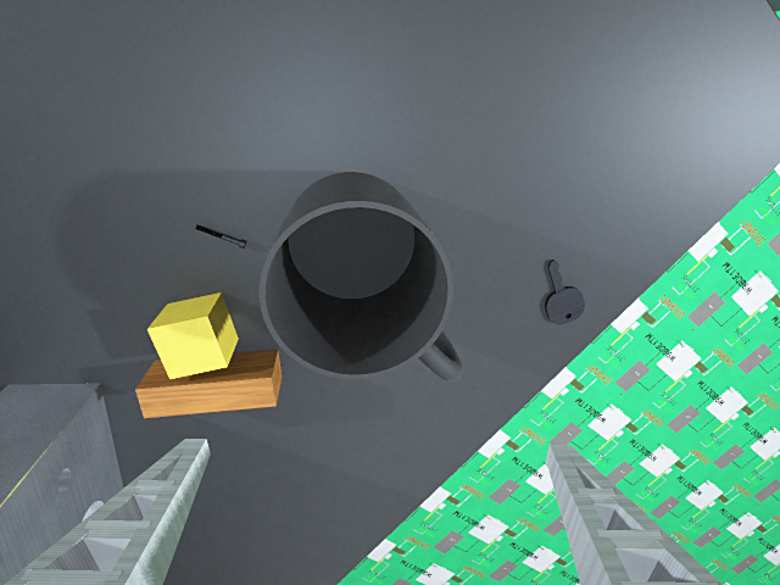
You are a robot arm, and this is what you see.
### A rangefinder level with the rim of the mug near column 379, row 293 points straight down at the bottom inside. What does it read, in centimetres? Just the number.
7.7

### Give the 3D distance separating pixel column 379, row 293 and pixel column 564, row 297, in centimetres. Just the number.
11.5

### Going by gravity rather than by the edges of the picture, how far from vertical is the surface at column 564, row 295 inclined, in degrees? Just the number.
88

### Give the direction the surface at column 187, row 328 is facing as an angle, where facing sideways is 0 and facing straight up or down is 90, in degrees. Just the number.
89

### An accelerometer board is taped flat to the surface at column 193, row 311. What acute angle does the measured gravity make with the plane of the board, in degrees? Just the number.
0

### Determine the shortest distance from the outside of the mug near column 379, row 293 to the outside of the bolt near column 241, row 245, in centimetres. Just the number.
2.0

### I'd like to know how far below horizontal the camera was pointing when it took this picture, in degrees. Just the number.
66

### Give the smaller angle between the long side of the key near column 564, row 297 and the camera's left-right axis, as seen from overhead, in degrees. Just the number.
67

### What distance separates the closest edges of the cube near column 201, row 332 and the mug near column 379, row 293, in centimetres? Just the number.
4.2

